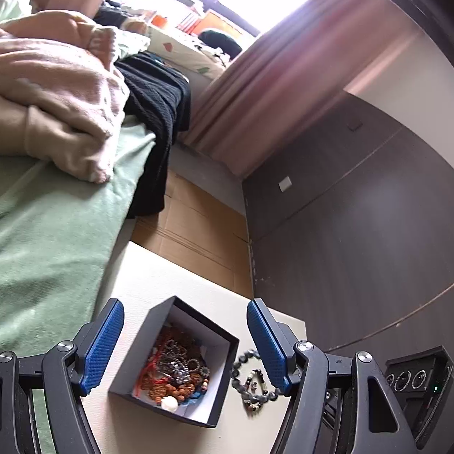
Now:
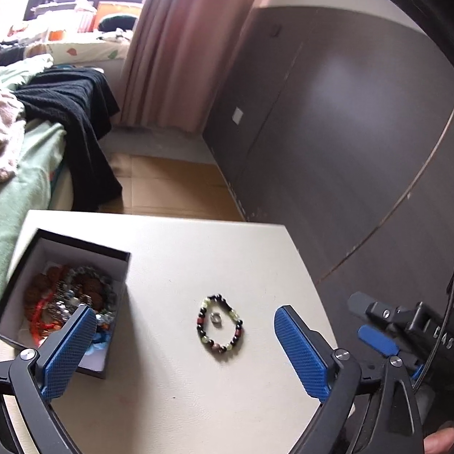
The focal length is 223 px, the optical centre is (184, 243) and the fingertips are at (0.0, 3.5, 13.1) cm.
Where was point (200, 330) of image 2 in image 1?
[245, 393]
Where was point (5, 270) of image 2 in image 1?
[93, 300]
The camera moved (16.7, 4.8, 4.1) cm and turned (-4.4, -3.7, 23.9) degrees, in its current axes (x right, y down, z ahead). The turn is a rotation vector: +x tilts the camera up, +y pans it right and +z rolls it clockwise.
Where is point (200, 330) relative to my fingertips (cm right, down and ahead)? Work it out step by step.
Match in image 1: (245, 393)
Lens distortion: too large to triangulate
Estimated depth ≈ 22.8 cm
Right of the camera ≈ 1.8 cm
Down from the camera ≈ 9.5 cm
From the fingertips = (right, down, depth) − fingertips = (1.8, 9.5, 22.8) − (0.0, 3.5, 13.1) = (1.8, 6.0, 9.7) cm
Between the fingers? no
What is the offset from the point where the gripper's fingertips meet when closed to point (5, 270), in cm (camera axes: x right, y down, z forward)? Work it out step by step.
Match in image 1: (93, 300)
Lens distortion: too large to triangulate
Estimated depth ≈ 21.1 cm
Right of the camera ≈ -22.5 cm
Down from the camera ≈ 3.4 cm
From the fingertips = (right, down, depth) − fingertips = (-22.5, 3.4, 21.1) − (0.0, 3.5, 13.1) = (-22.5, -0.1, 8.0) cm
Between the fingers? no
